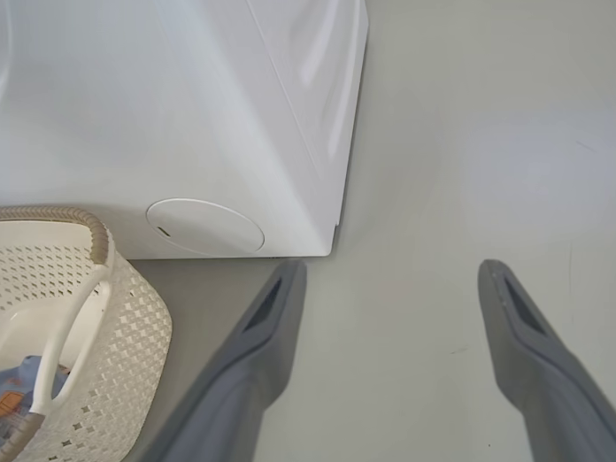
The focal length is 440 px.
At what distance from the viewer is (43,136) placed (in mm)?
344

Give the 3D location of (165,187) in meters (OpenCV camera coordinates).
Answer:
(-0.114, -0.036, 0.378)

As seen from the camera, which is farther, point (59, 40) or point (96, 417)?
point (96, 417)

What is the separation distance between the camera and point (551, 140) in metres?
0.46

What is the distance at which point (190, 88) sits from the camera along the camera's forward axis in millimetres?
276

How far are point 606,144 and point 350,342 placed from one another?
0.35 m

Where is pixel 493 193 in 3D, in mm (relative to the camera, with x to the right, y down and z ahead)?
(199, -39, 446)

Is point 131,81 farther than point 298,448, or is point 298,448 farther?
point 298,448

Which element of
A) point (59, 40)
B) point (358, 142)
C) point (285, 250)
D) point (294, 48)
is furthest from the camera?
point (358, 142)

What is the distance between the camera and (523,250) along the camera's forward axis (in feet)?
1.33

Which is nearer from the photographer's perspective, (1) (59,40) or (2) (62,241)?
(1) (59,40)

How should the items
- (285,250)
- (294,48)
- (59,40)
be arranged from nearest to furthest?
1. (59,40)
2. (294,48)
3. (285,250)

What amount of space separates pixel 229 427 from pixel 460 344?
35.0 cm

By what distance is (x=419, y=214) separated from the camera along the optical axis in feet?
1.51

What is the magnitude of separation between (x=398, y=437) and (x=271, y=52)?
31.2cm

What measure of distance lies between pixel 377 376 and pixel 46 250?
34.5 centimetres

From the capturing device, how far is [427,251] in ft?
1.43

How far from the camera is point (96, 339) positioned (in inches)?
13.94

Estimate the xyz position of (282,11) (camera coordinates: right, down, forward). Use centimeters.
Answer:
(-1.8, -16.4, 32.3)

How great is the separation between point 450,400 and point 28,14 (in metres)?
0.39

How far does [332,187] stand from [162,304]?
202mm

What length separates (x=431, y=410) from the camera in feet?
1.18

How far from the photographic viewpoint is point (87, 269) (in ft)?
1.58
